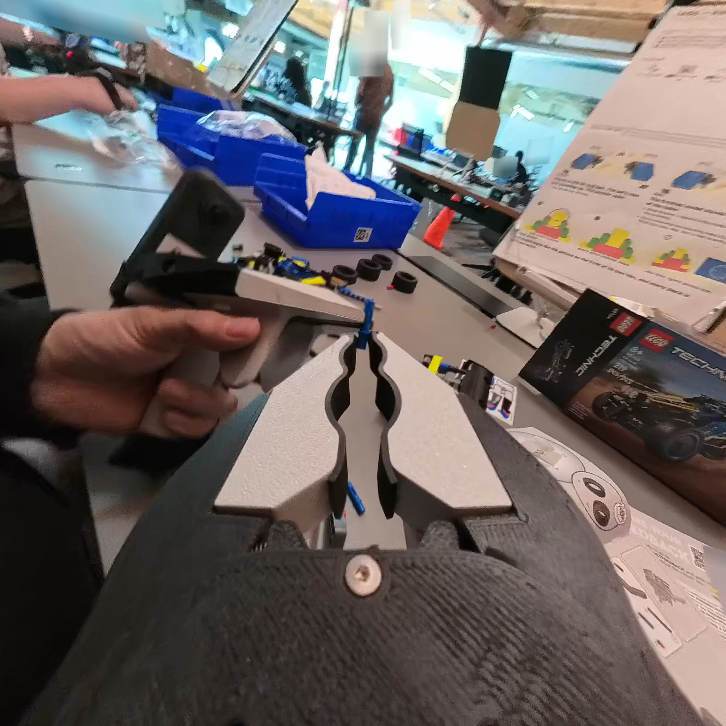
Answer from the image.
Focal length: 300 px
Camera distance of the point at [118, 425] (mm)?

About 172 mm from the camera.

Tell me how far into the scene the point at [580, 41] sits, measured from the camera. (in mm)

That's 4865 mm.

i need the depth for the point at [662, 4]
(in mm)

Around 4039 mm.

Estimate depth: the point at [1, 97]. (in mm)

About 605 mm.

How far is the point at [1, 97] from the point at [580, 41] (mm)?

roughly 7549 mm

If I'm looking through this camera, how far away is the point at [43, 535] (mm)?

Roughly 149 mm.

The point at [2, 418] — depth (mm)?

Its depth is about 157 mm.

